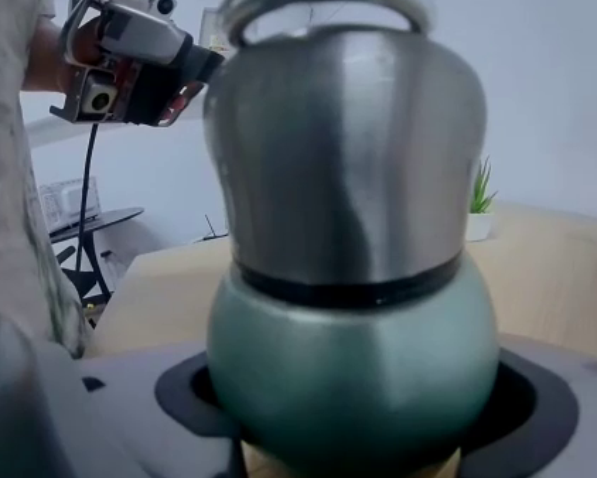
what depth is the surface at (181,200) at 1666 mm
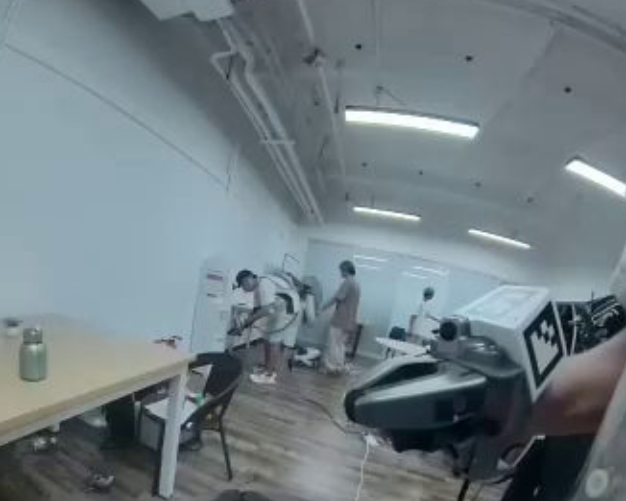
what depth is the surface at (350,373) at 4354 mm
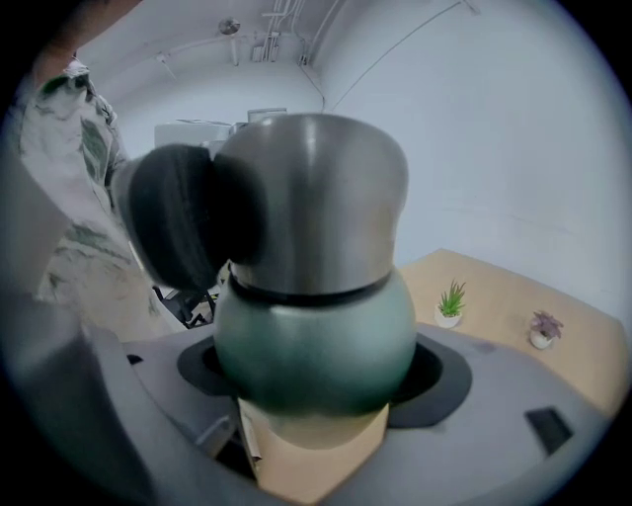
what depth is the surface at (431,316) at 327 mm
